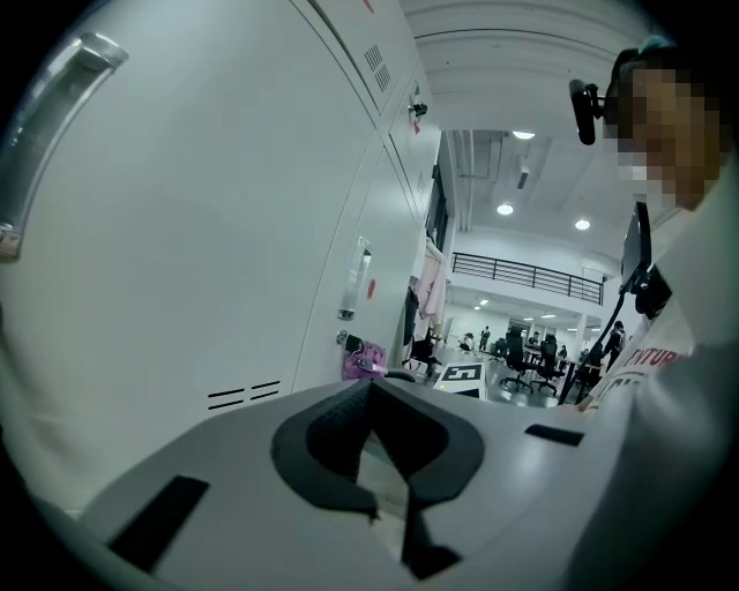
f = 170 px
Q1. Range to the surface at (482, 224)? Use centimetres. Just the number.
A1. 537.8

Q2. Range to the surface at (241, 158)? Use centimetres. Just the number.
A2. 7.8

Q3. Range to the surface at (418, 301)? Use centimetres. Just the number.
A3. 114.0

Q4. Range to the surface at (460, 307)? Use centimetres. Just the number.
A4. 591.8

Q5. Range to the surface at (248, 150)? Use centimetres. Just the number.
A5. 7.9

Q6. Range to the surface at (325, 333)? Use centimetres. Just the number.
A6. 19.6

